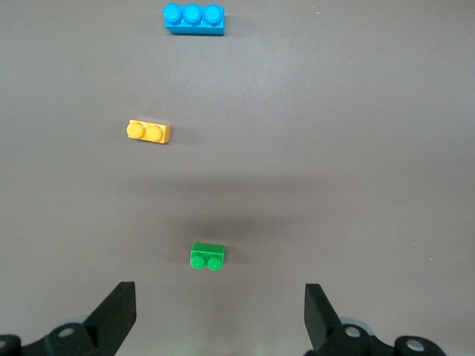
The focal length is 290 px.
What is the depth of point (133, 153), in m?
0.54
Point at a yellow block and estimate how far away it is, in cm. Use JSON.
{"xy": [139, 130], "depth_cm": 48.7}
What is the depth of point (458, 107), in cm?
52.6
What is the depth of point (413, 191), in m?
0.56
